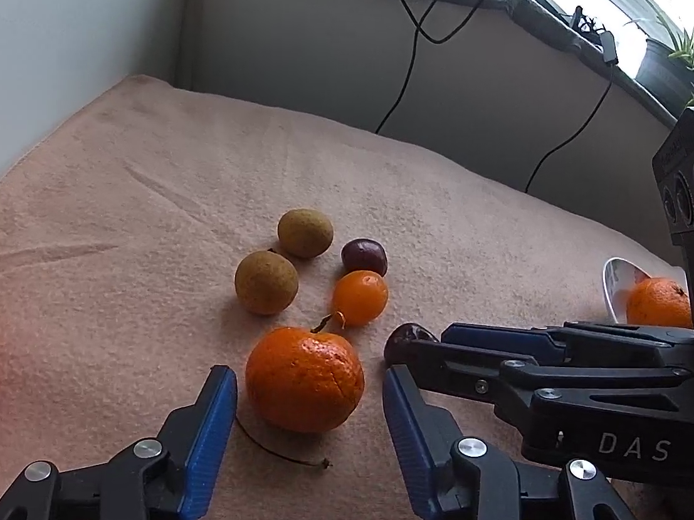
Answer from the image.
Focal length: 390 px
Prompt: For a two-finger grasp, how wide is the big orange at pixel x=302, y=378?
Options: 2.7 centimetres | 3.8 centimetres | 1.9 centimetres
Response: 3.8 centimetres

Prompt: depth of the big orange at pixel x=302, y=378
Options: 7.4 centimetres | 11.4 centimetres
Response: 11.4 centimetres

